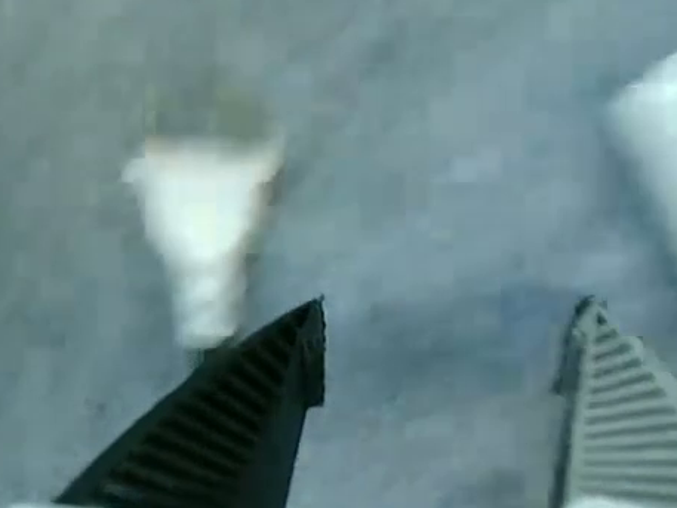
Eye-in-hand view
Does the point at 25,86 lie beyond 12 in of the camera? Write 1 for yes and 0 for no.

0

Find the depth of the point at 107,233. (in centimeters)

12.7 cm

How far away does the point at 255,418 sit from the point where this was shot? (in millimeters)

102 mm

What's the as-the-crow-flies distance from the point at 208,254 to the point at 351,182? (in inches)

1.2 in

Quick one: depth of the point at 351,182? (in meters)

0.117 m

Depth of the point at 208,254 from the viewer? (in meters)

0.125 m

